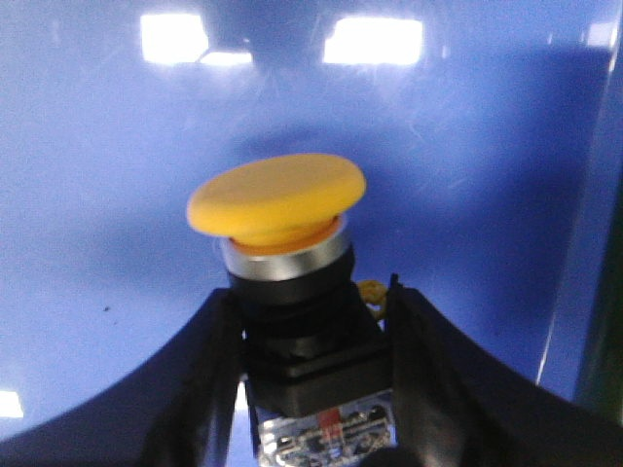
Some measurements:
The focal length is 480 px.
[request] Pick the nearer of the spot at (539, 340) and the spot at (337, 403).
[reply] The spot at (337, 403).
[request] please estimate depth for the spot at (583, 84)
Roughly is fine.
[reply] ~14cm.
[request] Taking the spot at (347, 186) as the reference, how far behind it is the spot at (424, 106) in depth? Roughly is fine.
[reply] ~3cm.
[request] If I'm looking through this camera, how far away is the spot at (508, 345)? Roughly is fine.
[reply] ~18cm.
[request] Depth reading at the spot at (550, 246)? Roughly is fine.
[reply] ~16cm.
